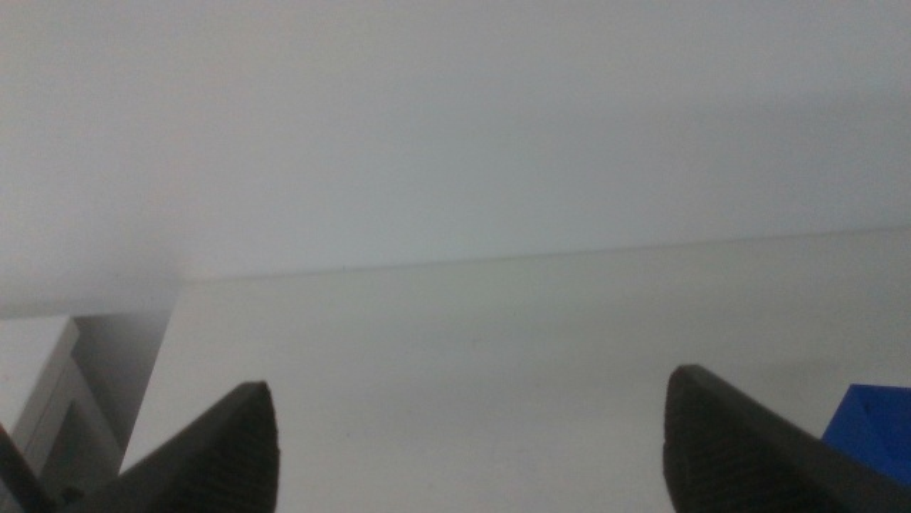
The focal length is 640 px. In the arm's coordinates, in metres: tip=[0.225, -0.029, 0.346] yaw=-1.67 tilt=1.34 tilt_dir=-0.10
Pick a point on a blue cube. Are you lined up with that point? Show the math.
Blue cube: pixel (876, 428)
Going straight down, the gripper lands: below the image
Gap right in the image: about 0.238 m
Gap up in the image: about 0.164 m
Image right, in the arm's axes = (cos(yaw), sin(yaw)) = (cos(-1.67), sin(-1.67)) = (-0.099, -0.995)
Image up, in the arm's axes = (-sin(yaw), cos(yaw)) = (0.995, -0.099)
Move = gap right * image right + gap up * image up = 0.238 * (-0.099, -0.995) + 0.164 * (0.995, -0.099) = (0.140, -0.253) m
New position = tip + move = (0.225, -0.029) + (0.140, -0.253) = (0.365, -0.282) m
Distance to move = sqrt(0.140^2 + (-0.253)^2) = 0.289 m
Lined up (within 0.02 m)? 0.289 >= 0.02, so no
